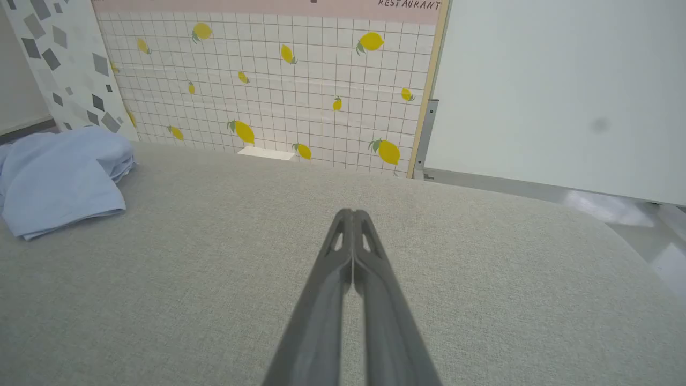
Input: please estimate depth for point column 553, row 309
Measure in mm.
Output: 272 mm
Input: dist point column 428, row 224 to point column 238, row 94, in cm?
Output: 92.5 cm
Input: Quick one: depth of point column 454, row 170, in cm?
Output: 116.3 cm
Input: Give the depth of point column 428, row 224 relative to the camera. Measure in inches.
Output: 14.4 in
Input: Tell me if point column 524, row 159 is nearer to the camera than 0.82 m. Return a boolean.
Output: false
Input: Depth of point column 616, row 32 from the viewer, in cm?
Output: 79.9 cm
